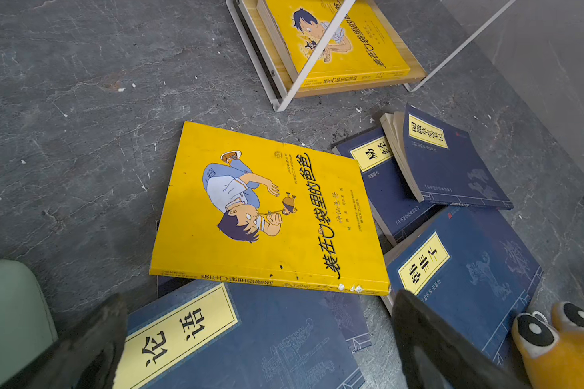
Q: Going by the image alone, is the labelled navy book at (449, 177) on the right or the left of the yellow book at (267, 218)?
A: right
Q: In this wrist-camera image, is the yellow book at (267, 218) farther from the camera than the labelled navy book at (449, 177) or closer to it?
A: closer
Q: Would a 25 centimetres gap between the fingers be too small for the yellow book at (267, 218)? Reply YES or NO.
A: NO
